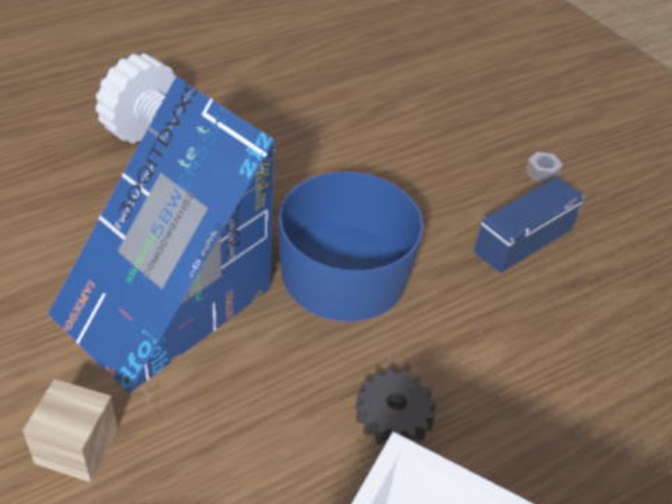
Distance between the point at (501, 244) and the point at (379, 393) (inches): 4
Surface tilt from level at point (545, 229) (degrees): 89
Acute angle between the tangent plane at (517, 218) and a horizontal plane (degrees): 0
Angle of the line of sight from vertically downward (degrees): 44
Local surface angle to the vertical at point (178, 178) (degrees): 43
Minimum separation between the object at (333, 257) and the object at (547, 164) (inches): 4
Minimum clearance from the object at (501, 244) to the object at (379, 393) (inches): 3
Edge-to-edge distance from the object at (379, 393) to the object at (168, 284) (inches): 3
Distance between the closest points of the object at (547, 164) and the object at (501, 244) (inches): 1
